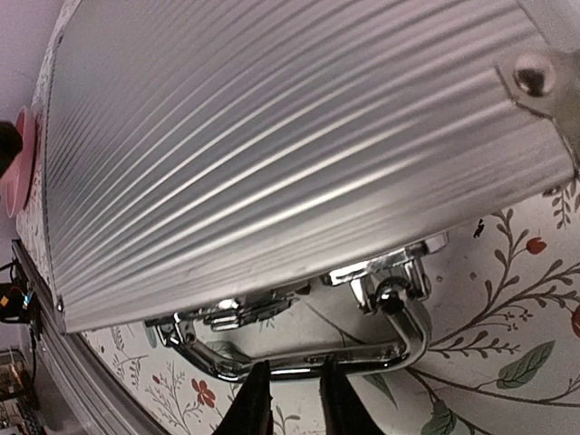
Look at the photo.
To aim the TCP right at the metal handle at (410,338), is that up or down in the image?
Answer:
up
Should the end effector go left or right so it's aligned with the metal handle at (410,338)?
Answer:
right
